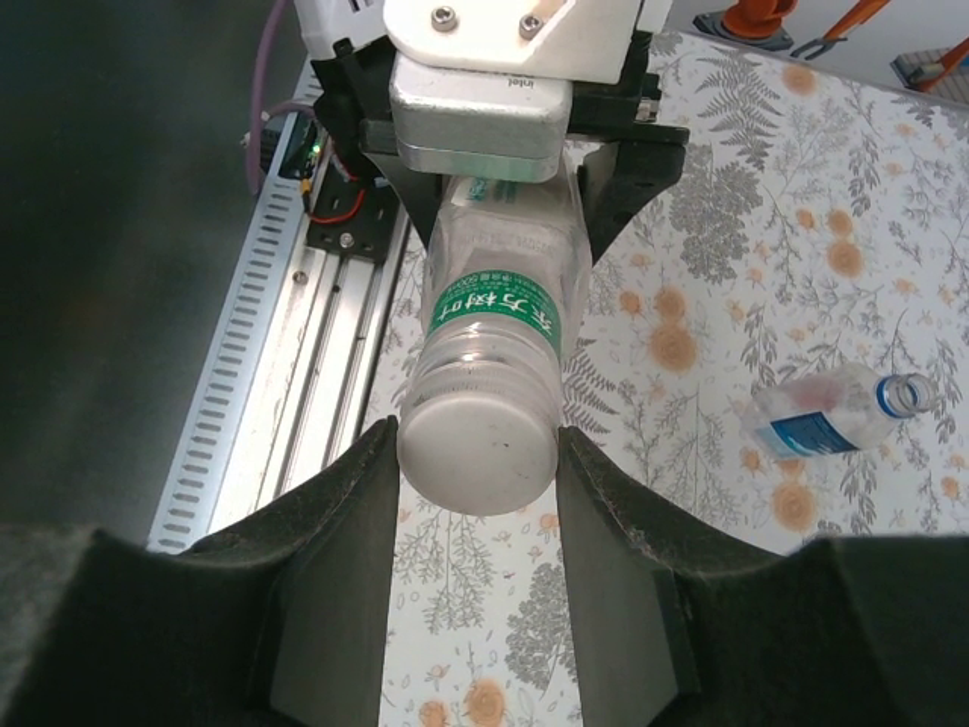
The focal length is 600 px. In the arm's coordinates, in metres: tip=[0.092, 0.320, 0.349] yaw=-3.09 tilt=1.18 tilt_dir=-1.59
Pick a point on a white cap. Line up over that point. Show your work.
White cap: pixel (476, 450)
Where the gripper would land: (480, 437)
Offset right in the image ~ -0.002 m
Offset up in the image ~ -0.005 m
Image right, in the arm's axes = (cos(yaw), sin(yaw)) = (cos(-3.09), sin(-3.09)) = (-0.999, -0.052)
Image up, in the arm's axes = (-sin(yaw), cos(yaw)) = (0.052, -0.999)
Move = offset right * image right + offset up * image up = -0.002 * (-0.999, -0.052) + (-0.005) * (0.052, -0.999) = (0.002, 0.005) m
Target = tip + move = (0.092, 0.320) + (0.002, 0.005) = (0.094, 0.325) m
Distance to move = sqrt(0.002**2 + 0.005**2) = 0.005 m
Lined up already (within 0.02 m)? 0.005 < 0.02, so yes
